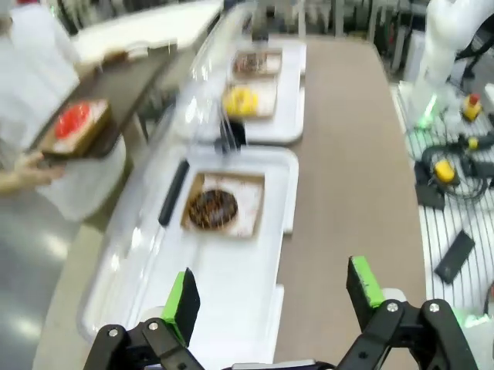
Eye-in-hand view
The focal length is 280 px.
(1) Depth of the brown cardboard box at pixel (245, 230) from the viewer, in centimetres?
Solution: Looks like 50.5 centimetres.
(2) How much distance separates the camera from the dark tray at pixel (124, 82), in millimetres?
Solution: It's roughly 498 millimetres from the lens.
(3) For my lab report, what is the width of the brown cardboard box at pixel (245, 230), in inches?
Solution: Best guess: 5.7 inches.
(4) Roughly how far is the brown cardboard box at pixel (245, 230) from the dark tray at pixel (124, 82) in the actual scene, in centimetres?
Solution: Around 37.8 centimetres.
